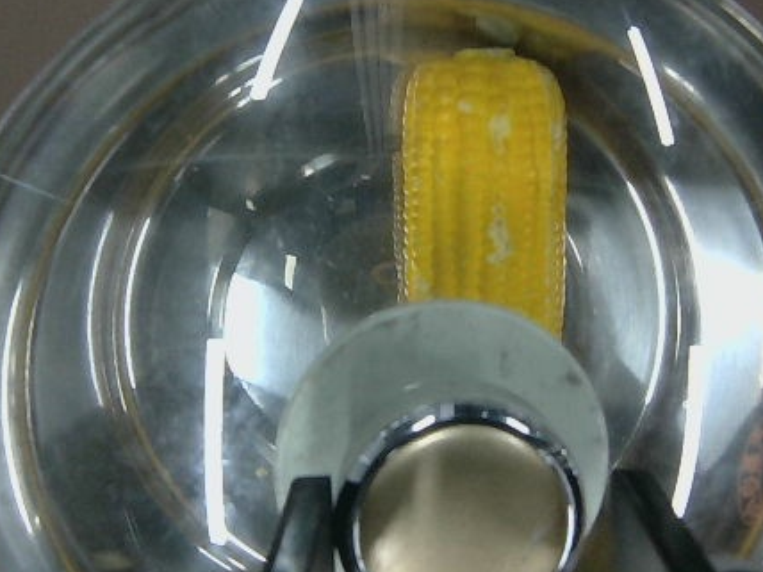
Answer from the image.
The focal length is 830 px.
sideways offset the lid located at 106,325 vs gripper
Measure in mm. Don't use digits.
Ninety-eight millimetres to the left.
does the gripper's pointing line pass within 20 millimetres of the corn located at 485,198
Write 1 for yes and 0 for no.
0
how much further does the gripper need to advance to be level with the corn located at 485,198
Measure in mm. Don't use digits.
Eighty-four millimetres.
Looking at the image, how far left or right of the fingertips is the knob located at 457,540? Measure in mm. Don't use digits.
Four millimetres to the left.
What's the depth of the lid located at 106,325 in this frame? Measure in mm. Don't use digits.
Two hundred thirty-four millimetres.
